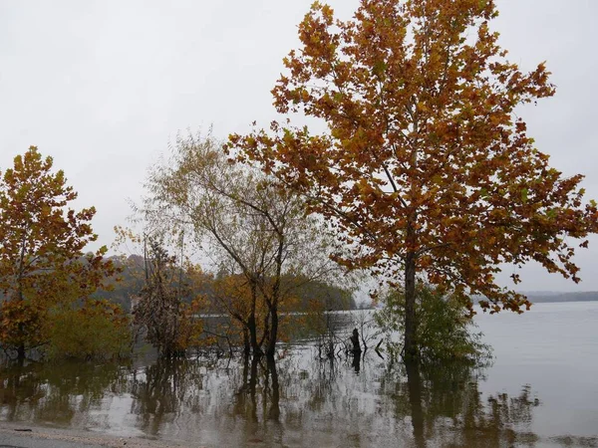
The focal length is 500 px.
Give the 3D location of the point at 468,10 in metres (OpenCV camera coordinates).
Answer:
(5.93, -7.47, 17.52)

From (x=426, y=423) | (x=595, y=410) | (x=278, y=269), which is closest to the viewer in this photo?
(x=426, y=423)

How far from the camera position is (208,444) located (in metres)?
8.34

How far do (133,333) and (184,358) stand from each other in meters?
2.69

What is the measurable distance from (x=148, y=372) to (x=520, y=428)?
43.1 ft

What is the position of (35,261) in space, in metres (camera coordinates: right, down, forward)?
(-11.92, 1.69, 22.69)

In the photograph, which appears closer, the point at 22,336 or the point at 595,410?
the point at 595,410

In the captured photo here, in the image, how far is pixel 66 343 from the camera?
2089 centimetres

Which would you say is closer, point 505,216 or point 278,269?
point 505,216

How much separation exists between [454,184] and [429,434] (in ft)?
27.3

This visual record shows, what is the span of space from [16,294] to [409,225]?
635 inches

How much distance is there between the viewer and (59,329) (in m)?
20.9

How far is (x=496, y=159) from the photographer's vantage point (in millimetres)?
15469

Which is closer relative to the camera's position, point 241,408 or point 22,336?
point 241,408

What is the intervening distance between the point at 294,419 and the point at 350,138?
8429 mm

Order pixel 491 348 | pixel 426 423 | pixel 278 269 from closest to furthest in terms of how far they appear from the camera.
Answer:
pixel 426 423
pixel 278 269
pixel 491 348

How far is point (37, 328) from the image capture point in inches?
848

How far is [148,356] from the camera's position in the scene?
79.7 ft

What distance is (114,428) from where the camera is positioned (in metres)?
9.45

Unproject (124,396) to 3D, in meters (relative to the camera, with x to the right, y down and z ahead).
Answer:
(-4.58, 4.53, 13.12)

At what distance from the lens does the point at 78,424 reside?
9.65 meters

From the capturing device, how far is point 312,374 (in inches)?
727

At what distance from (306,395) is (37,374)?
962 centimetres
